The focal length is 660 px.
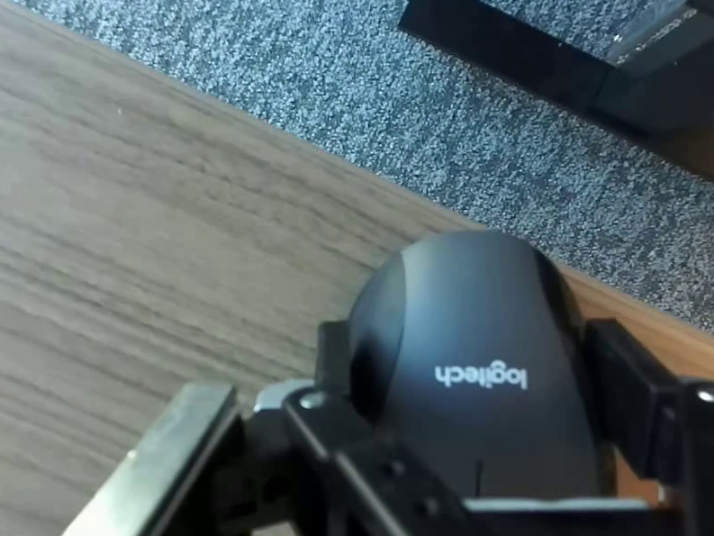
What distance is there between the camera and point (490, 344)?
0.158 meters

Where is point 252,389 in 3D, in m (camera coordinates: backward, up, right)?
(-0.189, -0.035, -0.030)

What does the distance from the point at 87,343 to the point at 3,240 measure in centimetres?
3.9

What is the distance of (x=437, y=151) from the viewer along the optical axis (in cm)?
90.5

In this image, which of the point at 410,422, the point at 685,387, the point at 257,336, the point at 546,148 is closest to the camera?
the point at 685,387

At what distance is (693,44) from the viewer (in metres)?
0.543

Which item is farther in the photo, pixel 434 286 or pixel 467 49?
pixel 467 49

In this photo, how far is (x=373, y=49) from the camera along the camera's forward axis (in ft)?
2.958

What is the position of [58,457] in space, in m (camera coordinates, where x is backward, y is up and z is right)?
(-0.192, -0.056, -0.088)

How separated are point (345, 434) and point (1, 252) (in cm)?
13.5

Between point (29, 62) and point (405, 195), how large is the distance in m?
0.114

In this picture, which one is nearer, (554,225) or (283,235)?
(283,235)

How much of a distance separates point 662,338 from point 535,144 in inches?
29.22

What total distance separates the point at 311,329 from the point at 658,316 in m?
0.103

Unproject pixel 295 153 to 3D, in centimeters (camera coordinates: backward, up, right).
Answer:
(-19.0, 3.3, -1.8)

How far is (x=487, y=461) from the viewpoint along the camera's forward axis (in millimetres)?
151

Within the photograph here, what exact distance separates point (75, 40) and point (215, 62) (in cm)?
76.5

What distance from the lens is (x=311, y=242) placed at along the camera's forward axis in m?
0.189

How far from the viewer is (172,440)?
0.108 m

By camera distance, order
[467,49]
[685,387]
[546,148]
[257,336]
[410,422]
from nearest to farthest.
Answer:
[685,387] → [410,422] → [257,336] → [467,49] → [546,148]

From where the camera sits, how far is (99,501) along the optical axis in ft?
0.307

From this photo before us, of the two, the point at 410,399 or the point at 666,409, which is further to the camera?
the point at 410,399

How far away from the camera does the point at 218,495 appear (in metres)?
0.111
